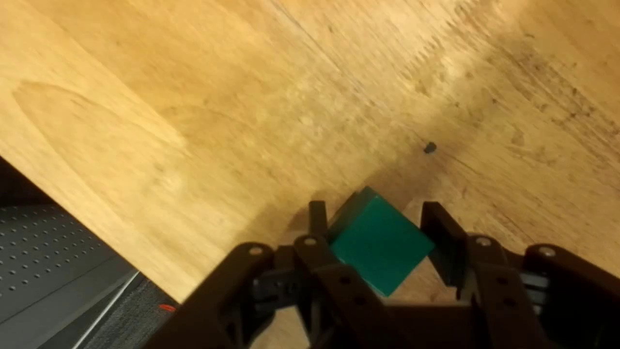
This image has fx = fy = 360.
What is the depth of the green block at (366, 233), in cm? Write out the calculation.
True span ≈ 4.3 cm
Edges: (340, 210), (411, 271)
Apparent span = √((411 - 340)² + (271 - 210)²) = 94 px
Depth = focal length × true span / apparent span = 360 × 4.3 / 94 = 16.5 cm
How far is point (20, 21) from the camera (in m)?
0.176
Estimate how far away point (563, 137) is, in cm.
17.8
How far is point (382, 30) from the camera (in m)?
0.174
